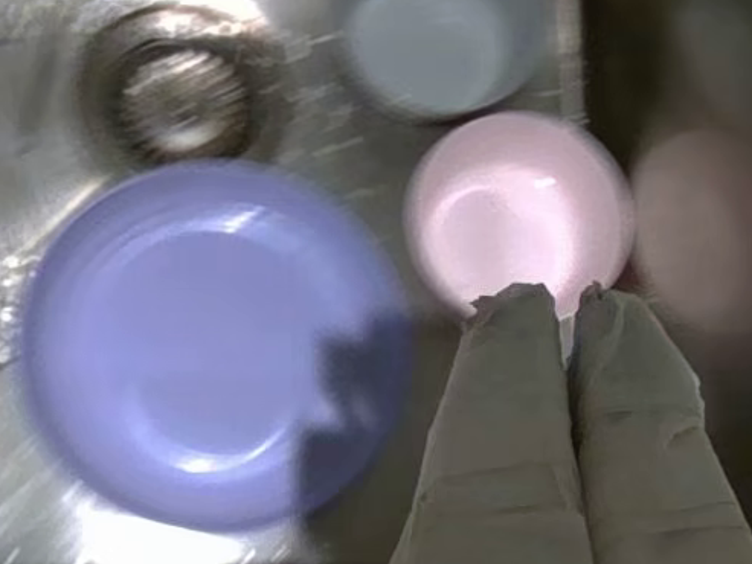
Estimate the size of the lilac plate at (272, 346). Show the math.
Real span ≈ 20.1 cm
Edge pixels: (23, 346), (409, 346)
Span in pixels = 409 − 23 = 386 px
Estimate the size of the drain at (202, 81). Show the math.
Real span ≈ 10.8 cm
Edge pixels: (82, 91), (277, 76)
Span in pixels = √((277 − 82)² + (91 − 76)²) = 196 px
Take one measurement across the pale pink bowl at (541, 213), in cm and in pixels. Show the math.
Real span ≈ 12.5 cm
Edge pixels: (406, 209), (631, 216)
Span in pixels = √((631 − 406)² + (216 − 209)²) = 225 px
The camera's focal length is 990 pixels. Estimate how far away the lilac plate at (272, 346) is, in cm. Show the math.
Distance = focal length × real span ÷ span in pixels = 990 × 20.1 ÷ 386 = 51.6 cm
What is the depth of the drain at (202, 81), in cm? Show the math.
Distance = focal length × real span ÷ span in pixels = 990 × 10.8 ÷ 196 = 54.6 cm
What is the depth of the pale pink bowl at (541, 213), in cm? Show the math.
Distance = focal length × real span ÷ span in pixels = 990 × 12.5 ÷ 225 = 55.0 cm
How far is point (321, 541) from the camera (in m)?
0.528
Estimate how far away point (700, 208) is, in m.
0.466
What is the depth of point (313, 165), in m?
0.565
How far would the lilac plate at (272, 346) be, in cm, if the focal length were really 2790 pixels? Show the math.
Distance = focal length × real span ÷ span in pixels = 2790 × 20.1 ÷ 386 = 145.3 cm
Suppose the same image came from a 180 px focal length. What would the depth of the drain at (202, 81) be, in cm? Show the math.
Distance = focal length × real span ÷ span in pixels = 180 × 10.8 ÷ 196 = 9.9 cm
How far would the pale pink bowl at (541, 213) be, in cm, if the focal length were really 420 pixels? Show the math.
Distance = focal length × real span ÷ span in pixels = 420 × 12.5 ÷ 225 = 23.3 cm
